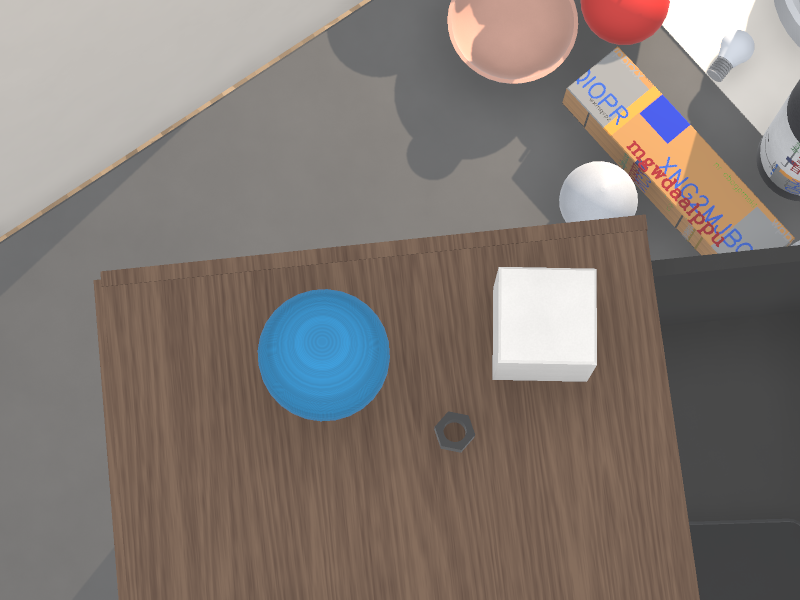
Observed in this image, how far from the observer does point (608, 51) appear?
1459 mm

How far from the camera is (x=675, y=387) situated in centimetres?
104.8

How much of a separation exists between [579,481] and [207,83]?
153.5 centimetres

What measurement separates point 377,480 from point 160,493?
0.097 m

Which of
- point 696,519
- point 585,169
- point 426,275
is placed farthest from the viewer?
point 585,169

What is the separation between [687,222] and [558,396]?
546 millimetres

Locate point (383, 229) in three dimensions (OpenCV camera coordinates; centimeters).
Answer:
(-1.2, -5.2, 142.6)

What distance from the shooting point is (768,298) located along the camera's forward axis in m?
1.014

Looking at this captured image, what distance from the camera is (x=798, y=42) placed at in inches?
57.15

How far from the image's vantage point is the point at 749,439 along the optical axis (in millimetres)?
1042

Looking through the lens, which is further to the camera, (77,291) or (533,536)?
(77,291)

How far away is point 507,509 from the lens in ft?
2.841

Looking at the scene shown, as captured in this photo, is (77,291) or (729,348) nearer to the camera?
(729,348)

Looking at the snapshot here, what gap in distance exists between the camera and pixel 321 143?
4.725 ft

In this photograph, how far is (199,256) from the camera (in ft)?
4.658

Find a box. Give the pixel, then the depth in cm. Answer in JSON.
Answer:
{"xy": [670, 160], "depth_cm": 140.3}

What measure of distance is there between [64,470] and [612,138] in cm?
46.2

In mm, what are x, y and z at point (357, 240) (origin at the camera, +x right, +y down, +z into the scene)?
(-31, -44, 1424)

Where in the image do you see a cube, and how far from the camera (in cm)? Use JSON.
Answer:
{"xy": [544, 324], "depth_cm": 84.1}
